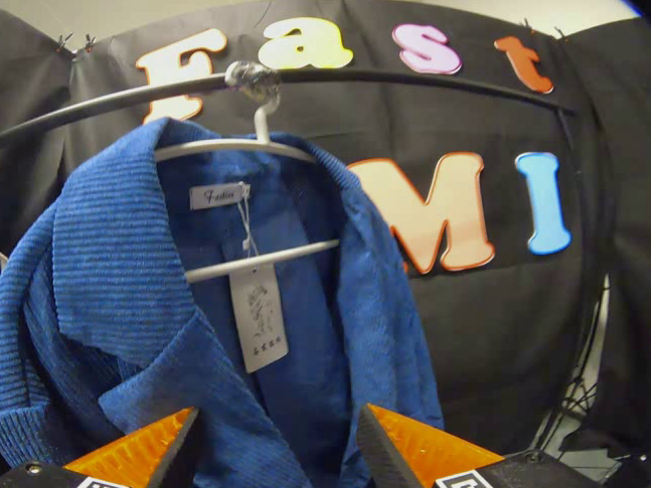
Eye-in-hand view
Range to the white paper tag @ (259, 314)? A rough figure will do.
about 23cm

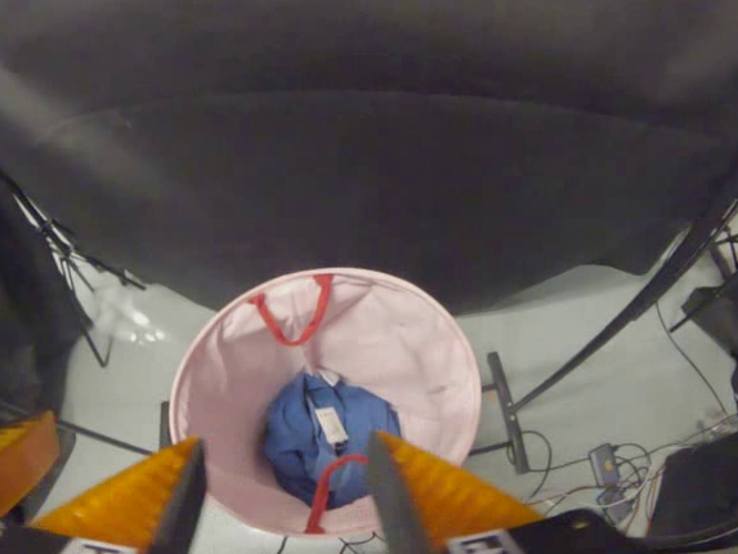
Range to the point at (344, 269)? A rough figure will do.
about 53cm

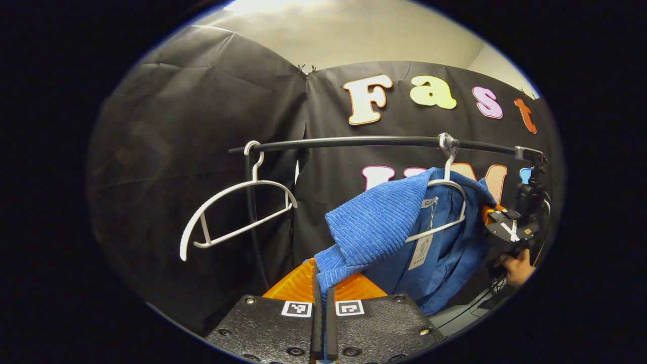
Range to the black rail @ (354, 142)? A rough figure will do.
about 25cm

